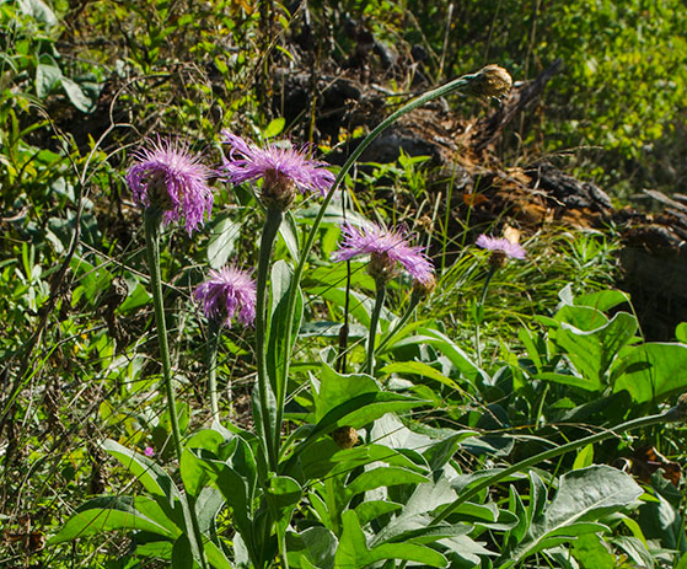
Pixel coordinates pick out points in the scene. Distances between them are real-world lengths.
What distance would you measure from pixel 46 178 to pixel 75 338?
0.80m

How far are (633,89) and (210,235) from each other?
5.44 metres

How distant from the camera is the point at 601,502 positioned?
6.11 feet

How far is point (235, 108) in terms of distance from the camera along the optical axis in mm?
3276

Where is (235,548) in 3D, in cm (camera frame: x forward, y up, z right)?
(182, -43, -18)

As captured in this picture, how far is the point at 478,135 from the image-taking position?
5087 millimetres

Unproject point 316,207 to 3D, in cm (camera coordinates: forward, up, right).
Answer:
(290, 19, -6)

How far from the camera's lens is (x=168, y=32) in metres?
3.66

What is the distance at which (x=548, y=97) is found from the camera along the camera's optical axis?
7689 mm

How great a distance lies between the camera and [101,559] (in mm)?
2062

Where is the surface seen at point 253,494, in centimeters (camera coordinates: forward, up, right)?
(160, -30, -13)

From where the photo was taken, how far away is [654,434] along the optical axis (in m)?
2.72

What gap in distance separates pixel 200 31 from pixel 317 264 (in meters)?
1.31

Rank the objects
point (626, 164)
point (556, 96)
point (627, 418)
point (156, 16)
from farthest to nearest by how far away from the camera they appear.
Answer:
point (626, 164)
point (556, 96)
point (156, 16)
point (627, 418)

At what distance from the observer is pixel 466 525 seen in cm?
168

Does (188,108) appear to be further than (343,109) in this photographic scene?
No

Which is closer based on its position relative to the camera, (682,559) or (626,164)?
(682,559)

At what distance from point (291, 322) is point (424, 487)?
33 cm

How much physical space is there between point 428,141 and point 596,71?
3176 mm

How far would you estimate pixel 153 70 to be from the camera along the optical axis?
11.7 feet

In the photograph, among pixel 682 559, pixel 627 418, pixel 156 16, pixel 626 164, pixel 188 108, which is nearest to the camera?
pixel 682 559

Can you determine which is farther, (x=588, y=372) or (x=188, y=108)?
(x=188, y=108)

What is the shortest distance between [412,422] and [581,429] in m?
0.53
